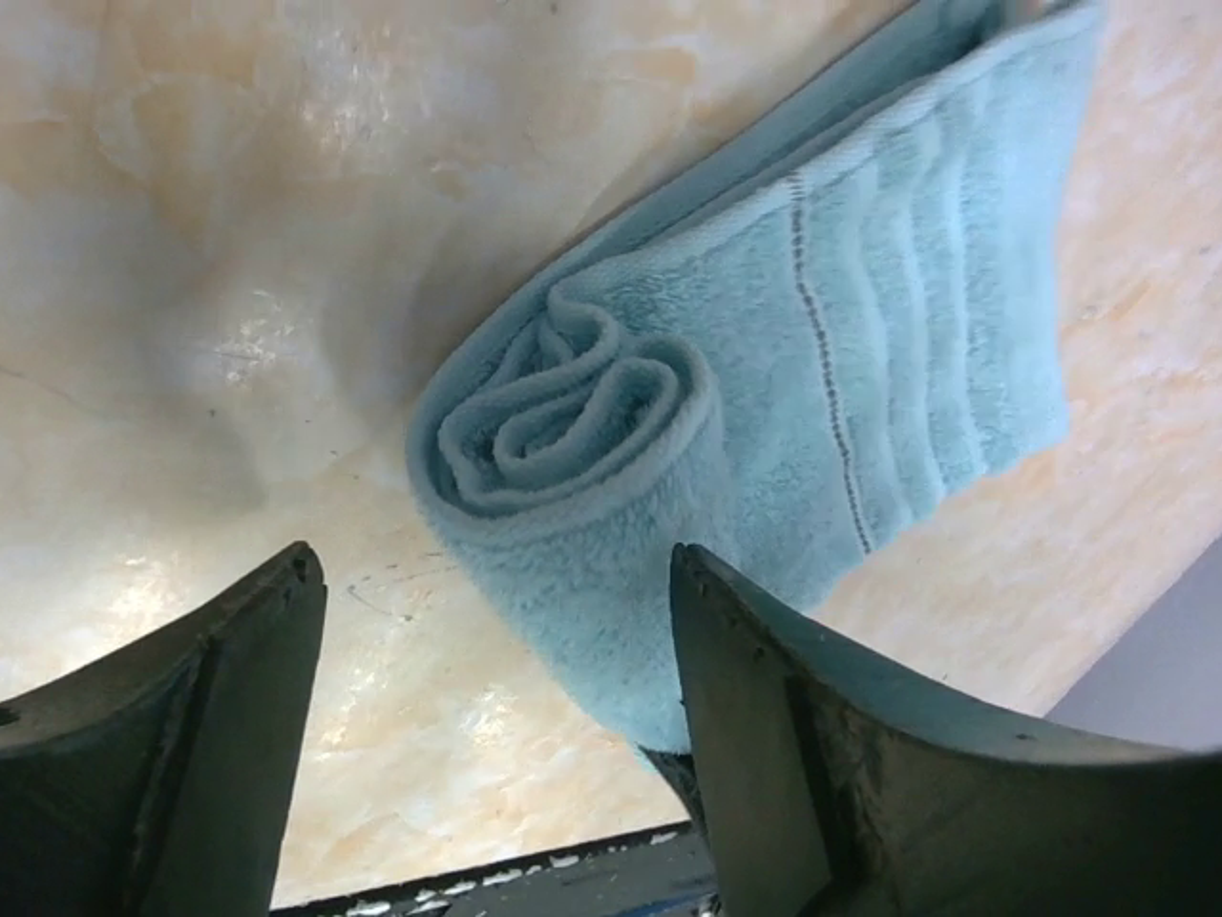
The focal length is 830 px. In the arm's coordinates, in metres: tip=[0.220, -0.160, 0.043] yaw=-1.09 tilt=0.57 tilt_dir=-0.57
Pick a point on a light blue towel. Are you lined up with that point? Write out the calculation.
Light blue towel: at (764, 371)
Spot straight below the gripper: (494, 565)
Offset right in the image: about 0.079 m
Offset up in the image: about 0.011 m
Image right, in the arm's axes = (cos(yaw), sin(yaw)) = (cos(-1.09), sin(-1.09)) = (0.462, -0.887)
Image up, in the arm's axes = (-sin(yaw), cos(yaw)) = (0.887, 0.462)
Move = offset right * image right + offset up * image up = 0.079 * (0.462, -0.887) + 0.011 * (0.887, 0.462) = (0.046, -0.065) m
Target = tip + move = (0.220, -0.160) + (0.046, -0.065) = (0.266, -0.225) m
Length of the move = sqrt(0.046^2 + (-0.065)^2) = 0.080 m
Lined up (within 0.02 m)? 0.080 >= 0.02, so no
